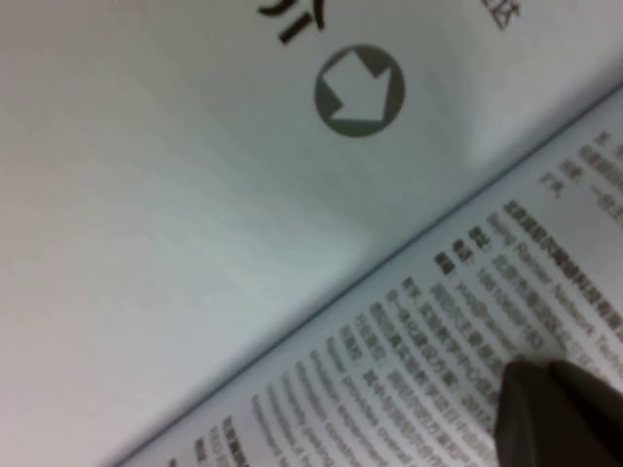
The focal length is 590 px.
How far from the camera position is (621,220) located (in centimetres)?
11.7

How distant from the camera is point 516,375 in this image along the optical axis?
0.359 ft

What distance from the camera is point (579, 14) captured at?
5.08 inches

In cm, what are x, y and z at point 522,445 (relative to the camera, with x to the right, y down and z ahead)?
(3.6, 3.3, 10.0)

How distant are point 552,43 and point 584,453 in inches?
3.51

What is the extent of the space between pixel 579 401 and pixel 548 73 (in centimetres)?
7.2

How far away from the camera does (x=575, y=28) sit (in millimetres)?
129

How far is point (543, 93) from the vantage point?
0.131 m

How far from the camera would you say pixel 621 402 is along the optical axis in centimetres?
9.7

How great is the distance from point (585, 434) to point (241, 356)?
0.085 metres

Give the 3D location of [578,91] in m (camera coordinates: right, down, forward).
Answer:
(0.059, -0.034, 0.130)

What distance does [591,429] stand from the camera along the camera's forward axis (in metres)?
0.090

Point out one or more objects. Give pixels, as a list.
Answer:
- book [196, 244]

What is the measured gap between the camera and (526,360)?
117mm

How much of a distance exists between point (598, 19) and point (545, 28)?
0.036ft
